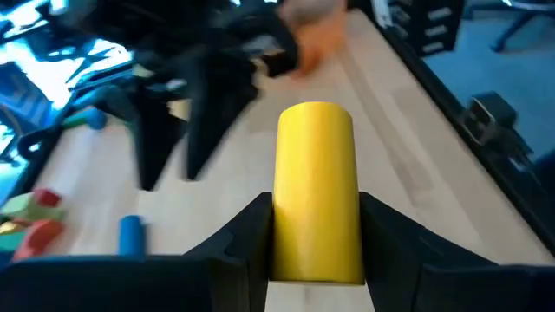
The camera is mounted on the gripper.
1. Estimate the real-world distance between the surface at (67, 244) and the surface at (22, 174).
23.3 cm
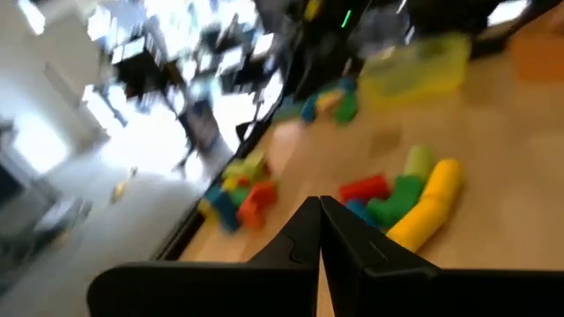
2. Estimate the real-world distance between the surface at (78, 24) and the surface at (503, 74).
446.7 cm
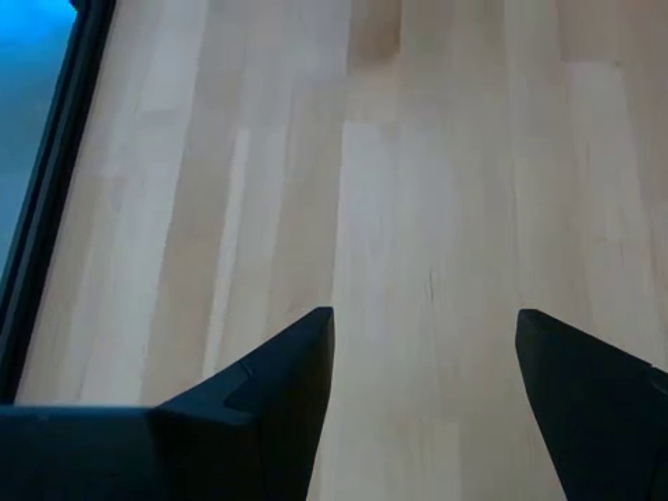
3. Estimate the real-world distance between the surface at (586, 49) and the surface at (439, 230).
20.9 cm
